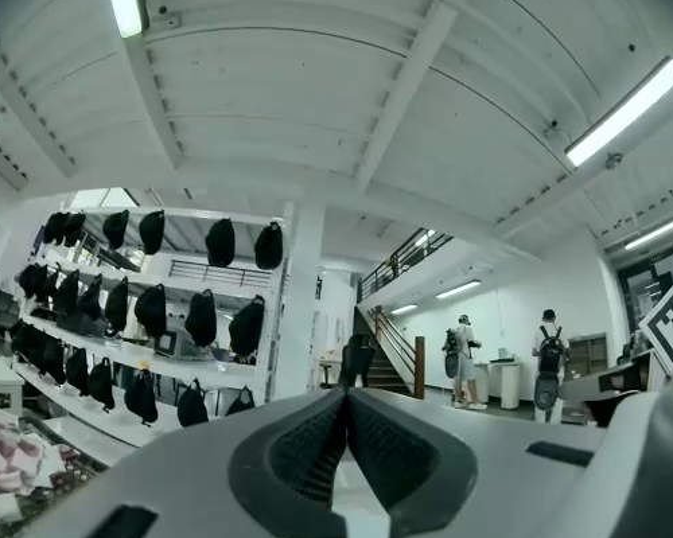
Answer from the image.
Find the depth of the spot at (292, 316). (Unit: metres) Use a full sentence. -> Seen from the camera, the spot at (292, 316) lies at a depth of 1.388 m.
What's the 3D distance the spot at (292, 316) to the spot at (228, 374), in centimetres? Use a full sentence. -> The distance from the spot at (292, 316) to the spot at (228, 374) is 62.8 cm.
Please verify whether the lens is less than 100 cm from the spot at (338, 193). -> no
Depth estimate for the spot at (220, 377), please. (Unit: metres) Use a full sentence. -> Along the camera's viewing axis, the spot at (220, 377) is 0.755 m out.
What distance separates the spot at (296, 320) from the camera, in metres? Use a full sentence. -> The z-distance from the camera to the spot at (296, 320) is 1.386 m.
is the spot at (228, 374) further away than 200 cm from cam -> no
